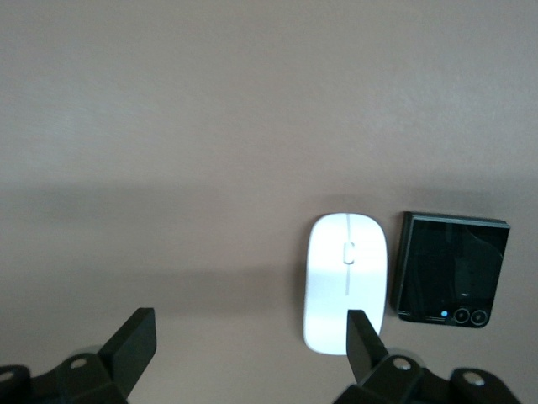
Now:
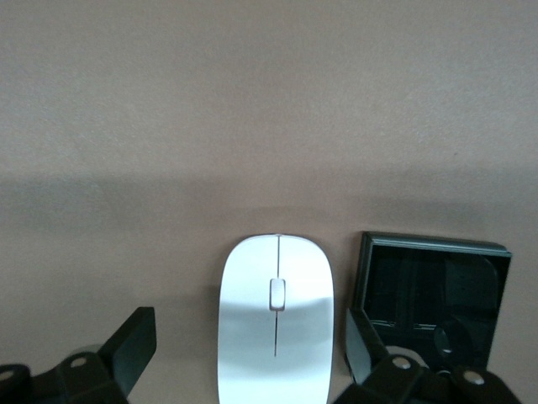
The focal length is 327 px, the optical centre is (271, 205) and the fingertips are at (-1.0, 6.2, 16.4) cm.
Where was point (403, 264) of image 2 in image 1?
[434, 233]
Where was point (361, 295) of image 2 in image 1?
[404, 256]
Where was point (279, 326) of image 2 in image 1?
[350, 275]
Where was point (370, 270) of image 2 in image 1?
[411, 237]
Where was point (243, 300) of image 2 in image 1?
[324, 258]
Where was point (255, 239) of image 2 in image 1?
[330, 216]
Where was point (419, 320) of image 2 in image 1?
[444, 273]
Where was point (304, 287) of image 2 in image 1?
[366, 249]
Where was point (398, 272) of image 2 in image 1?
[431, 238]
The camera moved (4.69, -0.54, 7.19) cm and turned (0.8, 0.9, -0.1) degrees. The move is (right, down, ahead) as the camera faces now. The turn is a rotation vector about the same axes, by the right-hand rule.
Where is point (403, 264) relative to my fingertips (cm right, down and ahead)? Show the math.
Match in image 1: (434, 233)
Lens distortion: small
With the camera's turn undone = (434, 233) rotated by (-0.8, -0.9, 0.1) degrees = (428, 238)
Shift in y = 238 - 264 = -26 px
Pixels from centre = 238 - 205 = 33 px
Depth = (focal length · move down - pixels from centre · move ahead) / shift = (327 · (-0.54) - 33 · 7.19) / (-26) = (-176.58 - 237.27) / (-26) = -413.85 / (-26) = 15.9 cm
Right of the camera = (x - centre x) · depth / focal length = (403 - 271) · 15.9 / 327 = 6.4 cm
Down from the camera = (y - centre y) · depth / focal length = (264 - 205) · 15.9 / 327 = 2.9 cm
Offset = (right, down, depth) - fingertips = (6.4, 2.9, 15.9) - (-1.0, 6.2, 16.4) = (7.4, -3.3, -0.5) cm
Between the fingers? no
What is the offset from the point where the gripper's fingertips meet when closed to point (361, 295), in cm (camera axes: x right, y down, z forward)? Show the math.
Match in image 1: (404, 256)
Lens distortion: small
With the camera's turn undone = (404, 256) rotated by (-0.8, -0.9, 0.1) degrees = (398, 261)
Shift in x = 398 - 361 = 37 px
Pixels from centre = 398 - 271 = 127 px
Depth = (focal length · move right - pixels from centre · move ahead) / shift = (327 · 4.69 - 127 · 7.19) / 37 = (1533.63 - 913.13) / 37 = 620.5 / 37 = 16.8 cm
Right of the camera = (x - centre x) · depth / focal length = (361 - 271) · 16.8 / 327 = 4.6 cm
Down from the camera = (y - centre y) · depth / focal length = (295 - 205) · 16.8 / 327 = 4.6 cm
Offset = (right, down, depth) - fingertips = (4.6, 4.6, 16.8) - (-1.0, 6.2, 16.4) = (5.6, -1.6, 0.4) cm
Between the fingers? no
